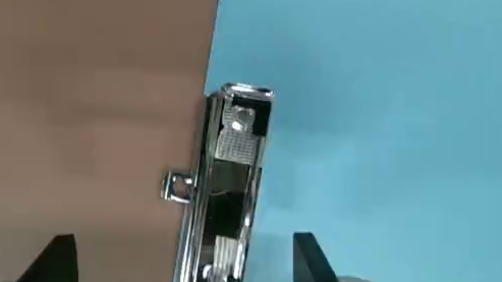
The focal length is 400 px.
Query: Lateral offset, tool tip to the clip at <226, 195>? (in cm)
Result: right by 1.5
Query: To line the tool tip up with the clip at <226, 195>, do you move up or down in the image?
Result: up
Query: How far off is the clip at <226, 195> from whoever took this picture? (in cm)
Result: 16.4
